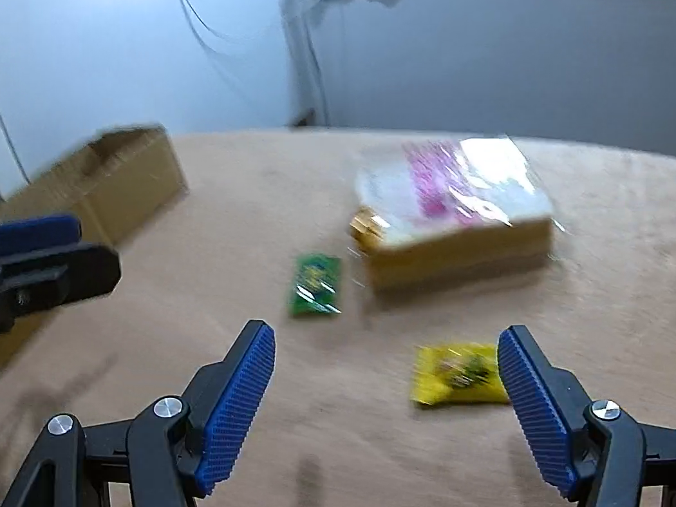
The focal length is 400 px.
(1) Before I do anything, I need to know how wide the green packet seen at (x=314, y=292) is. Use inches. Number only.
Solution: 1.0
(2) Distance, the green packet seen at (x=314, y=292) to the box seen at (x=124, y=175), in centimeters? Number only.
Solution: 19.8
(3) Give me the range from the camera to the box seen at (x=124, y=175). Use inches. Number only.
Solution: 10.7
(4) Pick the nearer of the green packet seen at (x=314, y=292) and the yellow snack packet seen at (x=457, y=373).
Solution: yellow snack packet
